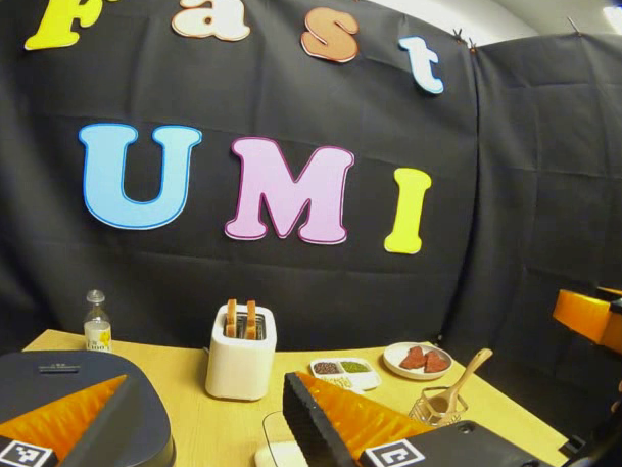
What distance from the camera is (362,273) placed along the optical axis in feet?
3.200

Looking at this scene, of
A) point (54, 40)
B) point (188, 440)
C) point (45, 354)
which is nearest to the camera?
point (45, 354)

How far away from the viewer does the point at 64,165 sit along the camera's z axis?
65.7 cm

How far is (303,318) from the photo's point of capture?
0.927 m

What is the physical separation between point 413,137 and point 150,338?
1.048 metres

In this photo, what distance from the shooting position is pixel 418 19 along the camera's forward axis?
3.229 ft

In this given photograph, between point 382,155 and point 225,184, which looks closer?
point 225,184

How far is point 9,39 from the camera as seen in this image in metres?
0.502

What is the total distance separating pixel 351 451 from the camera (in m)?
0.090

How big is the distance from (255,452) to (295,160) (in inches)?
30.89

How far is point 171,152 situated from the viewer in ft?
2.494

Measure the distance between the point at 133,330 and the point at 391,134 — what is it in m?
1.003

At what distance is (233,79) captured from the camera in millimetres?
798

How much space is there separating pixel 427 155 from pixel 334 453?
106.7 centimetres

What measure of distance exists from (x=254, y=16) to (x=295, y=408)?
108.8 cm

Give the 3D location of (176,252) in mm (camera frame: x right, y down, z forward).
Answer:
(-345, 59, 789)

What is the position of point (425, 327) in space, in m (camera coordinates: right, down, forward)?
(0.427, 0.365, 1.078)

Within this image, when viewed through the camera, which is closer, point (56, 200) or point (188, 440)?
point (188, 440)

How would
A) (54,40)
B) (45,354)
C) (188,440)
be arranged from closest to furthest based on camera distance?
(45,354)
(188,440)
(54,40)

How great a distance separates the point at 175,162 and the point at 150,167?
0.216ft

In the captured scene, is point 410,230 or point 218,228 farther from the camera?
point 410,230

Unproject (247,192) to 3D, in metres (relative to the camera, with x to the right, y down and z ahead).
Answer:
(-0.165, -0.123, 0.845)

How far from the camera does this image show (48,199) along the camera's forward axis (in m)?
0.636
